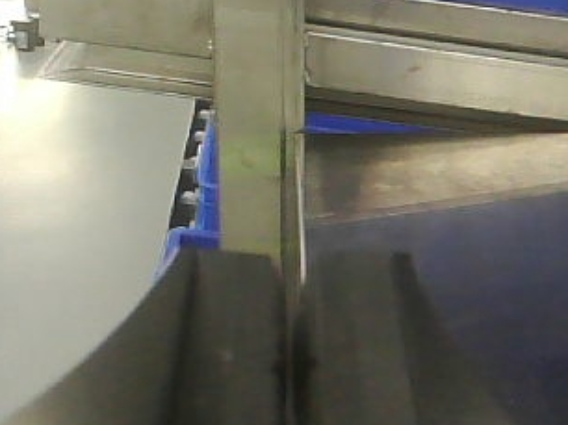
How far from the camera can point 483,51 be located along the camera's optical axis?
0.640m

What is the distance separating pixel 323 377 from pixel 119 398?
0.75 inches

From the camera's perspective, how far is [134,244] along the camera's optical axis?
6.110 feet

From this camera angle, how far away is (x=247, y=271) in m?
0.110

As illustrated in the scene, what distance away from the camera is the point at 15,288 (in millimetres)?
1704

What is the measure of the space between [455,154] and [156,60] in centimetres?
22.1

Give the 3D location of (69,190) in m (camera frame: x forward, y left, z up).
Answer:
(2.095, 0.487, 0.050)

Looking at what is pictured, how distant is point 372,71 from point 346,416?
1.774ft

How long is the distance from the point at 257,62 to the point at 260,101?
27 mm

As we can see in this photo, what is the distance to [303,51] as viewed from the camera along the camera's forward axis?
60.0cm

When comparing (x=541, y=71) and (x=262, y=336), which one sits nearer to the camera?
(x=262, y=336)

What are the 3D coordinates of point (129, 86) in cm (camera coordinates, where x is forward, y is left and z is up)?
(65.8, 11.2, 9.1)

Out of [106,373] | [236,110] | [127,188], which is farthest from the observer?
[127,188]

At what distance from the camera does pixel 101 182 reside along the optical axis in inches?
84.25

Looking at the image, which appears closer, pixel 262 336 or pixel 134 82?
pixel 262 336

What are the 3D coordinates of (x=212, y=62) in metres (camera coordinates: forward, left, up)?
(0.619, 0.048, 0.102)

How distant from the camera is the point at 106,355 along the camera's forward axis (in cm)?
9.2

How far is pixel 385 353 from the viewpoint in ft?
0.306

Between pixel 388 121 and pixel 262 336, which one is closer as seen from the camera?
pixel 262 336

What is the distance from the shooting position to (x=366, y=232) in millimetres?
479

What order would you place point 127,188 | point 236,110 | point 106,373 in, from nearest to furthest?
point 106,373 → point 236,110 → point 127,188
